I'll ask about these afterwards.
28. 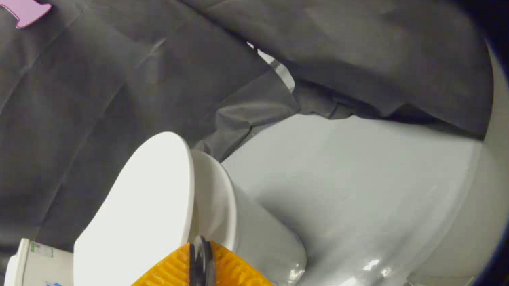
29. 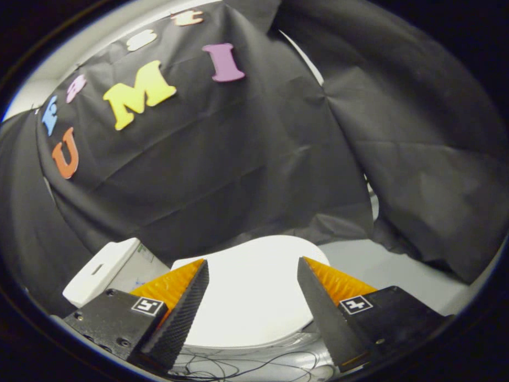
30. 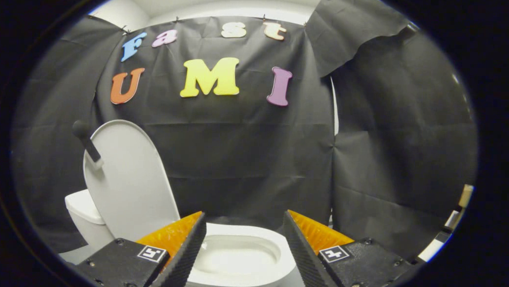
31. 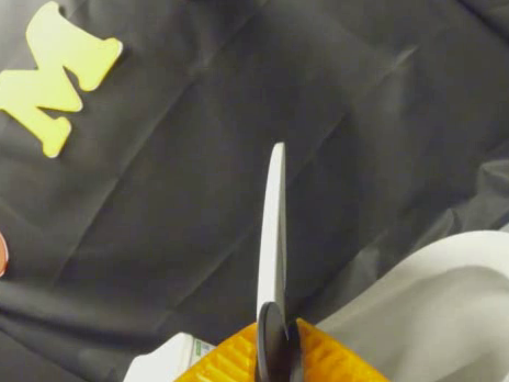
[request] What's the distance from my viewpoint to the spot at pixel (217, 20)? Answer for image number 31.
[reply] 0.804 m
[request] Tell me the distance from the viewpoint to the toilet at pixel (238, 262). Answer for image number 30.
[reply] 0.351 m
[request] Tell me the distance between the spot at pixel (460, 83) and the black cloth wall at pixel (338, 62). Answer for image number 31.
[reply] 0.341 m
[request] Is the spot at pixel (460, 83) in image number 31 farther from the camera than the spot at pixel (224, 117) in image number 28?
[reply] nope
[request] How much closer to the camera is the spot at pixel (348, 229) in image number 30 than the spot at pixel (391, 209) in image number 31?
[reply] 0.378 m
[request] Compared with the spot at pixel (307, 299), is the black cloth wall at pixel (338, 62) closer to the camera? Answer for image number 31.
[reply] yep
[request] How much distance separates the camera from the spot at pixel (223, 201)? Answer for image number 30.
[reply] 1.052 m
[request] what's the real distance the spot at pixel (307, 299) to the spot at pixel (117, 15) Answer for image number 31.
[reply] 1.156 m
